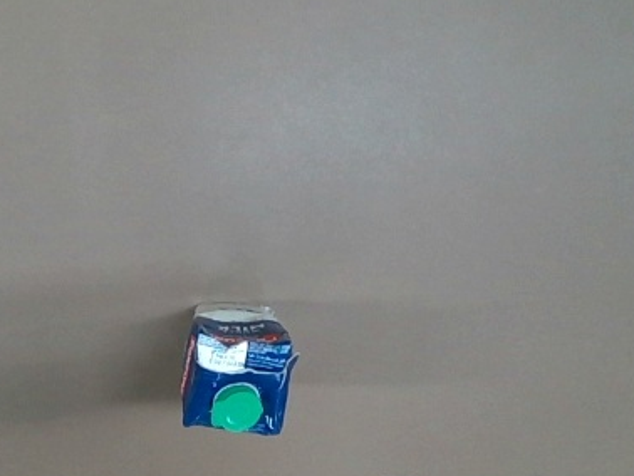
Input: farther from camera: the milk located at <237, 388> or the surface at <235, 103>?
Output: The surface at <235, 103> sits farther back.
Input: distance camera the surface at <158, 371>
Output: I'd estimate 61.9cm.
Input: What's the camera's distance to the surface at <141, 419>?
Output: Looks like 62.1cm.
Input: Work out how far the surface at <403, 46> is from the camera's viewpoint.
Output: That's 62.2cm.
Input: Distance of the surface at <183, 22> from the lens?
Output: The surface at <183, 22> sits about 59.4cm away.
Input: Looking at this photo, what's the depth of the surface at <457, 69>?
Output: 63.1cm from the camera.
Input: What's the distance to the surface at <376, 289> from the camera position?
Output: Roughly 64.0cm from the viewpoint.
